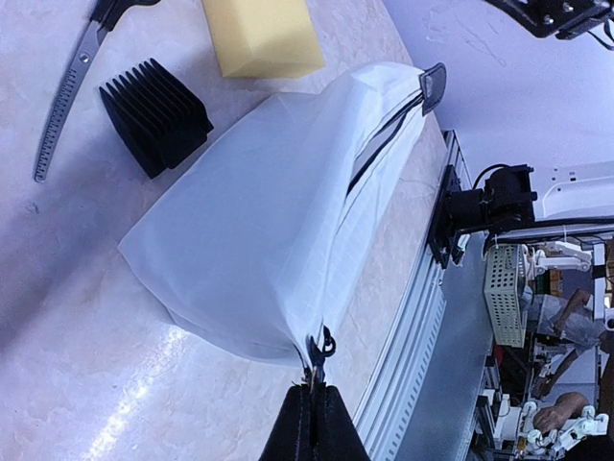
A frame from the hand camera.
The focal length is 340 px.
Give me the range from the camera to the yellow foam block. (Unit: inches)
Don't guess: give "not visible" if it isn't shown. 7.7 inches.
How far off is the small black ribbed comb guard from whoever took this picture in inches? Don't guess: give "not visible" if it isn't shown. 6.2 inches.
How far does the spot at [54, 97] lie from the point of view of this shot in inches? 4.9 inches.
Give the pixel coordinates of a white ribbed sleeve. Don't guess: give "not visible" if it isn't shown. not visible
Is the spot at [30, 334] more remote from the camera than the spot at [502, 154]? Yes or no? No.
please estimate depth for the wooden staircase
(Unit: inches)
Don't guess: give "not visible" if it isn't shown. not visible
